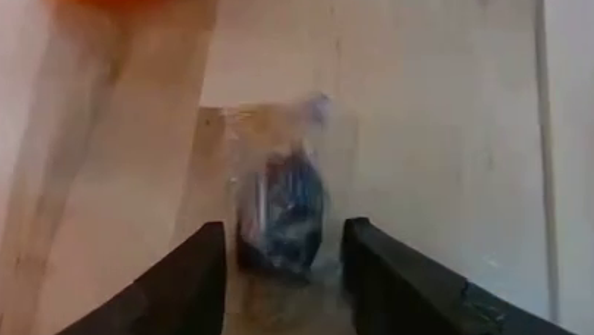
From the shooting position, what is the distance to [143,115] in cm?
13.0

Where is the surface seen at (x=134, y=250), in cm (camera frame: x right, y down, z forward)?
(-4.1, 2.1, 11.7)

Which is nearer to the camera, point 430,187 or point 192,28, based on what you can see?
point 430,187

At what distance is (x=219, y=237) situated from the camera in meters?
0.096

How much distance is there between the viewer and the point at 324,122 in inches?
4.80

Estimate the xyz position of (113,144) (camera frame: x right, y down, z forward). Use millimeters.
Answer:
(-51, -6, 128)

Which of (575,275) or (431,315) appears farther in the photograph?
(575,275)

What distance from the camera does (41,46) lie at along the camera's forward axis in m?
0.143

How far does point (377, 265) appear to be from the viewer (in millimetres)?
87

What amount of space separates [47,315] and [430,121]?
10.7 cm

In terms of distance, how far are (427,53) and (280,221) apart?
0.190 feet

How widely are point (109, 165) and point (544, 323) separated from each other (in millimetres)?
105

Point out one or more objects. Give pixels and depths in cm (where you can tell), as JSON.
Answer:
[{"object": "clear wrapper", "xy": [282, 202]}, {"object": "wrapped candy", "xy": [275, 256], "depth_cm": 10.5}]

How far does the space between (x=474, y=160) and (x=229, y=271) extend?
62 mm

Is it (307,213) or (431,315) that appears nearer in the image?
(431,315)

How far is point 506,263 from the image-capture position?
10.6 cm

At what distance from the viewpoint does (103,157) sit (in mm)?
127

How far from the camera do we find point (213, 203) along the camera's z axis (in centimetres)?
11.9
